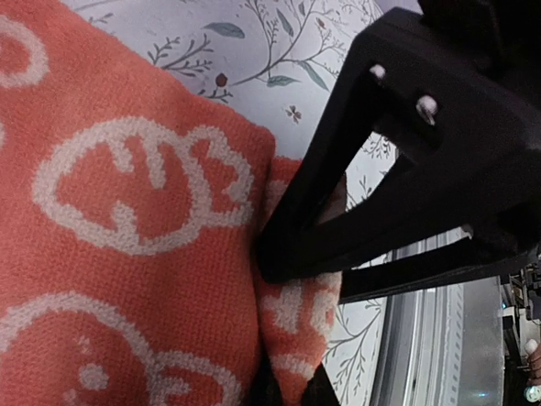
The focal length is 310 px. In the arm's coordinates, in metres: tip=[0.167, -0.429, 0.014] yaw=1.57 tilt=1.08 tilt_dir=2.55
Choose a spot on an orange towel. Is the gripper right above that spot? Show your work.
Orange towel: at (139, 188)
Spot straight below the gripper: (289, 373)
Error right in the picture ≈ -0.056 m
Error up in the picture ≈ 0.046 m
Picture right, in the arm's axes = (cos(yaw), sin(yaw)) = (cos(1.57), sin(1.57)) = (0.001, 1.000)
Picture up, in the arm's axes = (-sin(yaw), cos(yaw)) = (-1.000, 0.001)
Move = error right × picture right + error up × picture up = -0.056 × (0.001, 1.000) + 0.046 × (-1.000, 0.001) = (-0.046, -0.056) m
Goal = tip + move = (0.167, -0.429) + (-0.046, -0.056) = (0.121, -0.485) m
Length of the move = √((-0.046)² + (-0.056)²) = 0.072 m
Lined up (within 0.02 m)? 0.072 ≥ 0.02, so no
